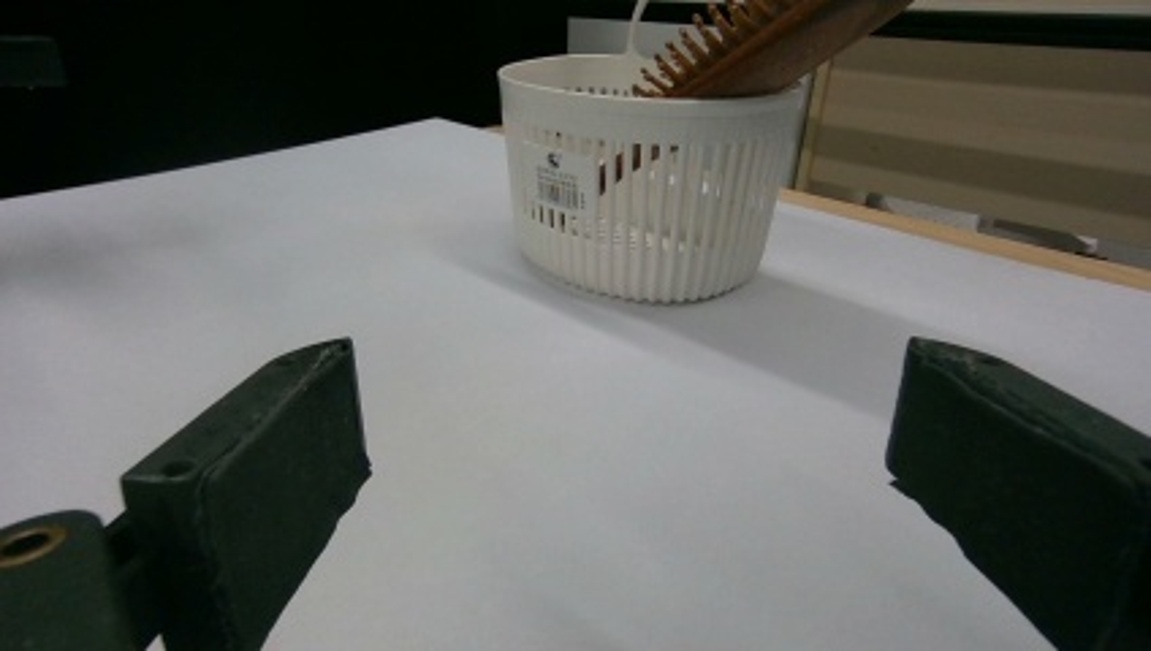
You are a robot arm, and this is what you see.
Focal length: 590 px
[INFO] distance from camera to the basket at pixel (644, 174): 26.0 centimeters
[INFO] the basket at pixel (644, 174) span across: 9.6 centimeters
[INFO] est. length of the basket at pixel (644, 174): 13.6 centimeters
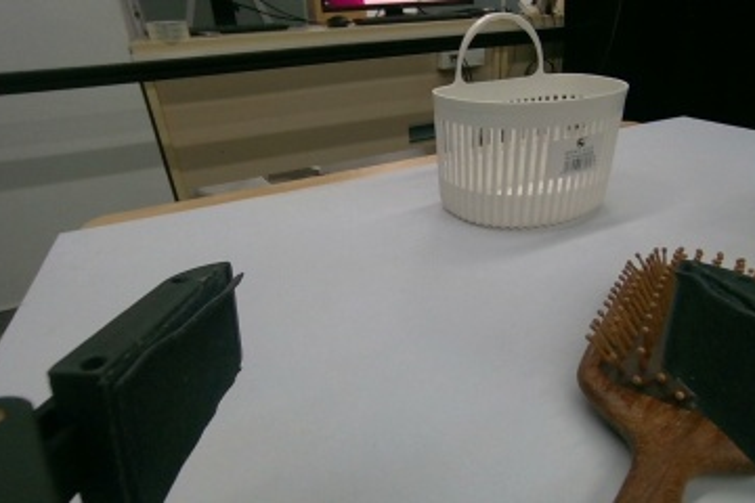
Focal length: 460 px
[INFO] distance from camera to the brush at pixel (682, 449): 16.6 centimeters
